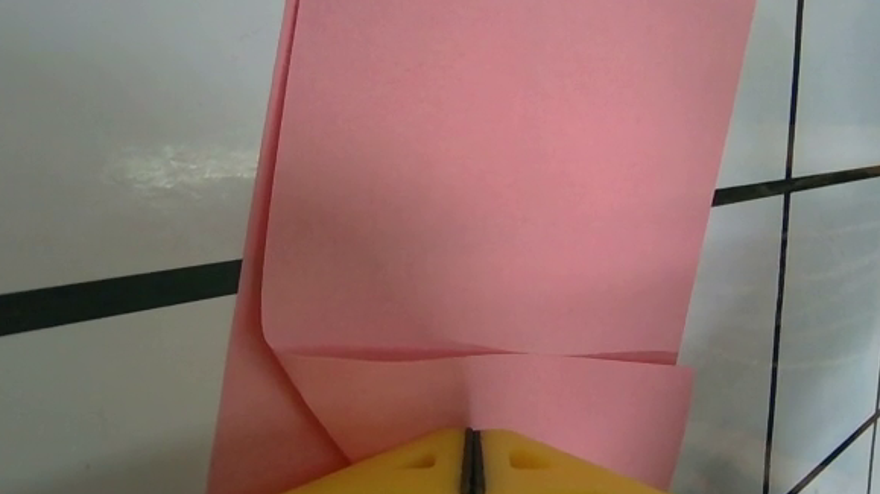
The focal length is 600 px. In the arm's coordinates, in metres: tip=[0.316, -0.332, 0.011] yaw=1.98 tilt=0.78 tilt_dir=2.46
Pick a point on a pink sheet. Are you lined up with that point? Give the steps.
Pink sheet: at (512, 50)
Where the gripper would land, going straight down: (459, 449)
Gap right in the image ≈ 0.009 m
Gap up in the image ≈ 0.064 m
Image right, in the arm's axes = (cos(yaw), sin(yaw)) = (cos(1.98), sin(1.98)) = (-0.398, 0.917)
Image up, in the arm's axes = (-sin(yaw), cos(yaw)) = (-0.917, -0.398)
Move = gap right * image right + gap up * image up = 0.009 * (-0.398, 0.917) + 0.064 * (-0.917, -0.398) = (-0.062, -0.017) m
New position = tip + move = (0.316, -0.332) + (-0.062, -0.017) = (0.254, -0.349) m
Length of the move = sqrt((-0.062)^2 + (-0.017)^2) = 0.064 m
Lined up (within 0.02 m)? 0.064 >= 0.02, so no
